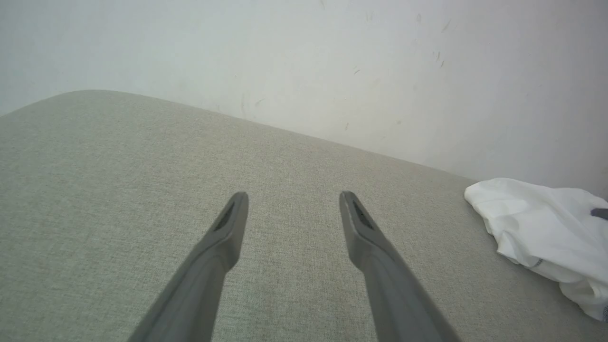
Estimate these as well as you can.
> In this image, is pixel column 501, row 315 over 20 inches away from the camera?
No
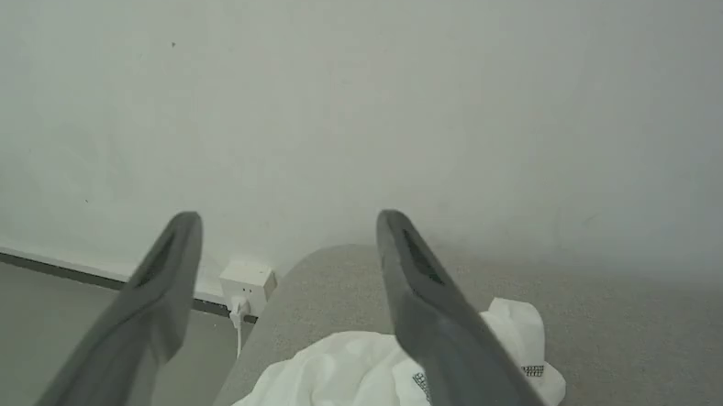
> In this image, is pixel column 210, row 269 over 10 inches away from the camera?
Yes
